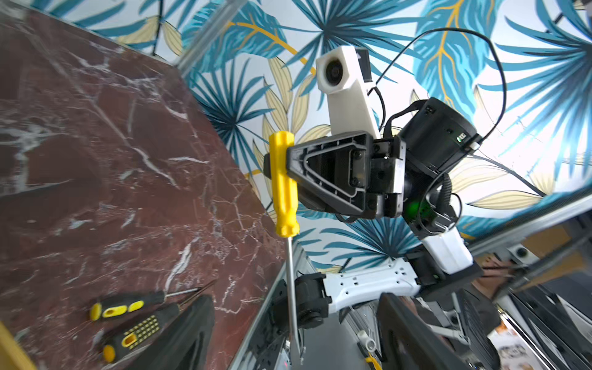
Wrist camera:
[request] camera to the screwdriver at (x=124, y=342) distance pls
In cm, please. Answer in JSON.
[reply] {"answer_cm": 24.3}
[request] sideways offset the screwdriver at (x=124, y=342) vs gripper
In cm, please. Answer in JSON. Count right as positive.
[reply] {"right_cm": -20.1}
